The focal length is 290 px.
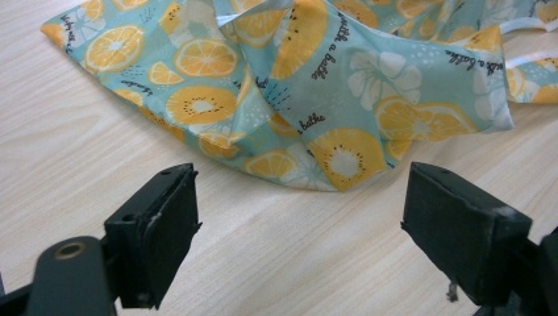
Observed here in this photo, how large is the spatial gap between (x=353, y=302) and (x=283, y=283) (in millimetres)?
37

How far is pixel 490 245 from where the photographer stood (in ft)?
0.197

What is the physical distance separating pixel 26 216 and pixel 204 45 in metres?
0.169

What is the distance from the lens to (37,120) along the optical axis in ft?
0.713

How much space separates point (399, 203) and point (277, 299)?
0.089 metres

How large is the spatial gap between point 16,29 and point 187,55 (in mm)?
197

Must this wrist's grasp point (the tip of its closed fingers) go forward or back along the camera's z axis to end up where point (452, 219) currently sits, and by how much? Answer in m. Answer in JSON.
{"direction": "back", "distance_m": 0.042}

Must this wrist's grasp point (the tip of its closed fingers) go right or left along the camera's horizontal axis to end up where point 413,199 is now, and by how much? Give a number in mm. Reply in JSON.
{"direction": "right", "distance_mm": 32}

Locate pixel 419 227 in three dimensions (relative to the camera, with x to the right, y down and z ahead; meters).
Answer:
(0.042, 0.021, 0.086)

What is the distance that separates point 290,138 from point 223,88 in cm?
7.2

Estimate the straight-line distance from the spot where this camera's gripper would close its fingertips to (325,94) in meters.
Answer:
0.058

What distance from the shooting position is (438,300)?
0.467 ft

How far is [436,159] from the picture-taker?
183mm

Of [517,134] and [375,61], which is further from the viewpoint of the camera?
[517,134]

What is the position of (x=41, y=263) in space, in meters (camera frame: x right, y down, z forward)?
(-0.050, 0.022, 0.060)

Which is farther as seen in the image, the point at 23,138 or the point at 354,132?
the point at 23,138

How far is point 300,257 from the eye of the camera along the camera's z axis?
15.7cm

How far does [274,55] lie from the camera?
152 mm

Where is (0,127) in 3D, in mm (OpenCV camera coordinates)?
(-212, -24, 216)

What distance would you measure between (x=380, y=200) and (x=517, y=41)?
19.1 centimetres

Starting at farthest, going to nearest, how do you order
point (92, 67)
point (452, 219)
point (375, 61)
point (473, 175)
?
point (92, 67) > point (473, 175) > point (375, 61) > point (452, 219)

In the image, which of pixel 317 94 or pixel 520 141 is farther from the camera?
pixel 520 141

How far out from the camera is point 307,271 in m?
0.153

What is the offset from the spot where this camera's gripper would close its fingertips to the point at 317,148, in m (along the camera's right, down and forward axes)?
(0.013, -0.013, 0.053)

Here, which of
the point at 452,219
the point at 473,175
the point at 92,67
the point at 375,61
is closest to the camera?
the point at 452,219

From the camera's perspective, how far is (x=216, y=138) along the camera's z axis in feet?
0.600

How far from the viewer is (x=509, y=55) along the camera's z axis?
8.89 inches
